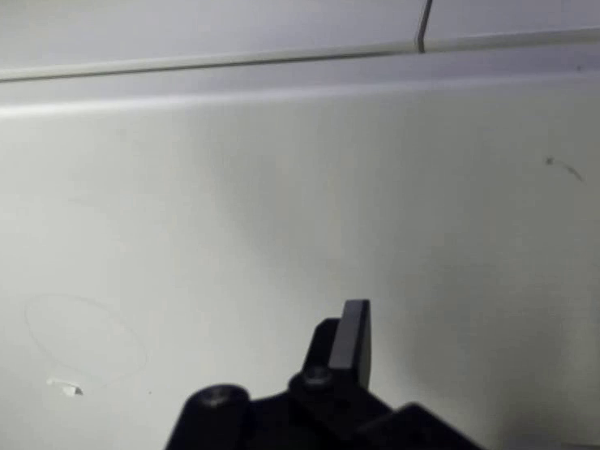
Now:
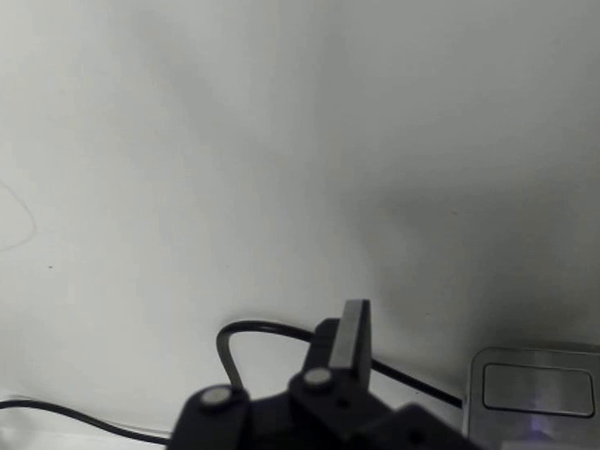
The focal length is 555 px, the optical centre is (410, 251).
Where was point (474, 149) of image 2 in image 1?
[488, 293]
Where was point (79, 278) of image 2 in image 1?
[171, 400]
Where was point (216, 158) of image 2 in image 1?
[295, 305]
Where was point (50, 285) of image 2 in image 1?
[145, 407]
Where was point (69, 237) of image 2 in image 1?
[170, 367]
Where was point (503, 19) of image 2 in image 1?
[501, 212]
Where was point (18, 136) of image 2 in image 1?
[150, 295]
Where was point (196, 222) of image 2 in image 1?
[273, 352]
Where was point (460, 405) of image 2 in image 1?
out of view
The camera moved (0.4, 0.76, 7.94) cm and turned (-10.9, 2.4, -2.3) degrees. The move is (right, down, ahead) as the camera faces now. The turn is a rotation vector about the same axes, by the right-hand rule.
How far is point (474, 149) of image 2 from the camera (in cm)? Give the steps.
In image 1: (488, 293)
Lens distortion: small
With the camera's turn undone = (488, 293) rotated by (10.9, -2.4, 2.3) degrees = (465, 190)
Shift in y = 190 - 149 = 41 px
Pixels from centre = 190 - 251 = -61 px
Depth = (focal length * move down - pixels from centre * move ahead) / shift = (555 * 0.76 - (-61) * 7.94) / 41 = (421.8 - (-484.34)) / 41 = 906.14 / 41 = 22.1 cm
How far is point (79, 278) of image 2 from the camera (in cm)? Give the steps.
In image 1: (171, 400)
Lens distortion: small
With the camera's turn undone = (171, 400) rotated by (10.9, -2.4, 2.3) degrees = (147, 283)
Shift in x = 147 - 79 = 68 px
Pixels from centre = 147 - 410 = -263 px
Depth = (focal length * move right - pixels from centre * move ahead) / shift = (555 * 0.4 - (-263) * 7.94) / 68 = (222 - (-2088.22)) / 68 = 2310.22 / 68 = 34.0 cm
